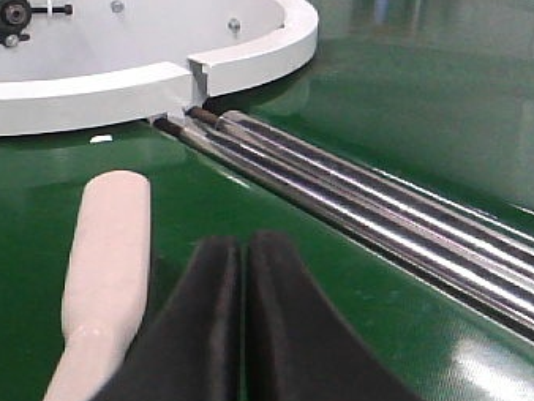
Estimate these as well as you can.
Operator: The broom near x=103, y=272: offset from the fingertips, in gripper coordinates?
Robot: left by 5.8 cm / down by 13.1 cm / forward by 20.0 cm
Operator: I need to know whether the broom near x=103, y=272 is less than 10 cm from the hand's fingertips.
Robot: no
